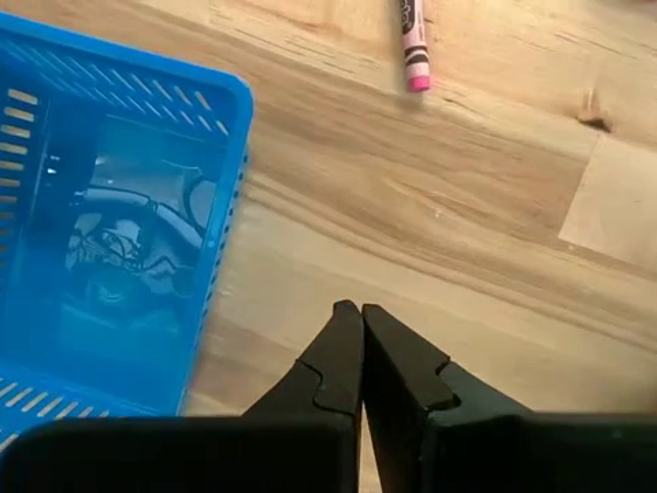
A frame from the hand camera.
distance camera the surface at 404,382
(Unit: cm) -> 6.8 centimetres
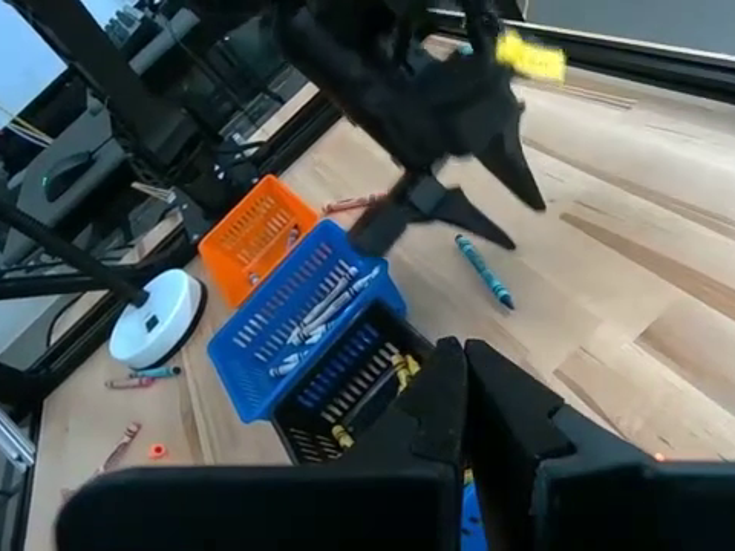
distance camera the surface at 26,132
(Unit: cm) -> 272.2 centimetres
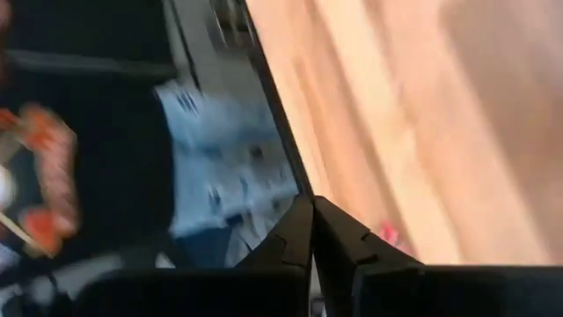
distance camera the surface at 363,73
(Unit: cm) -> 26.5 centimetres
